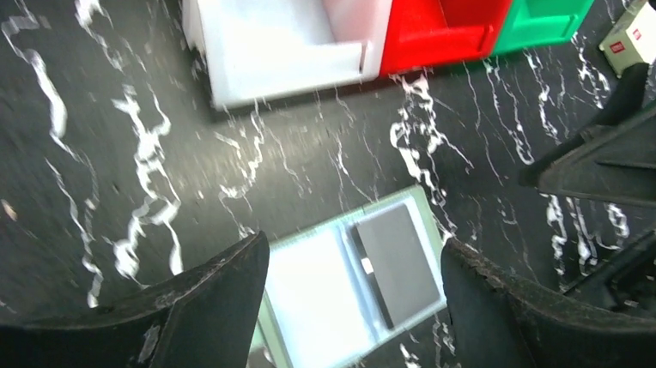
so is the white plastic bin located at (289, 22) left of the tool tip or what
yes
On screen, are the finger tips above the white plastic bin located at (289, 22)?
no
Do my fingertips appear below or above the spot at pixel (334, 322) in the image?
above
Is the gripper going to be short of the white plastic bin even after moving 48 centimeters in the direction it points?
no
